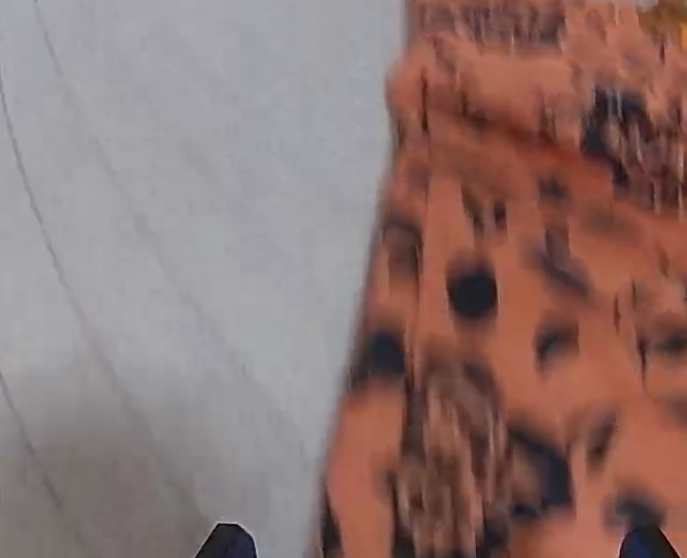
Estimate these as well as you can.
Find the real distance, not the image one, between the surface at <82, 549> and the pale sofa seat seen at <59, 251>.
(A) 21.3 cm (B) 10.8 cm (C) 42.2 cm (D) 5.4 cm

B

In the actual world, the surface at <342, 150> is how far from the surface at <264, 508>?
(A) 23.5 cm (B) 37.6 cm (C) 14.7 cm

C

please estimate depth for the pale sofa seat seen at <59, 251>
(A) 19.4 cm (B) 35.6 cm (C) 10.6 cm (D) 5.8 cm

A

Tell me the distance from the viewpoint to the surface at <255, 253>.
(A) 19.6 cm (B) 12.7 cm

A

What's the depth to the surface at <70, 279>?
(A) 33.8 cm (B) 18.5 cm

B

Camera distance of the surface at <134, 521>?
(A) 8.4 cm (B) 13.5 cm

B

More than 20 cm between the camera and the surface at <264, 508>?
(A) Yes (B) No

B

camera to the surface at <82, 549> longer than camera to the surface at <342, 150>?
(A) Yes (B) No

B

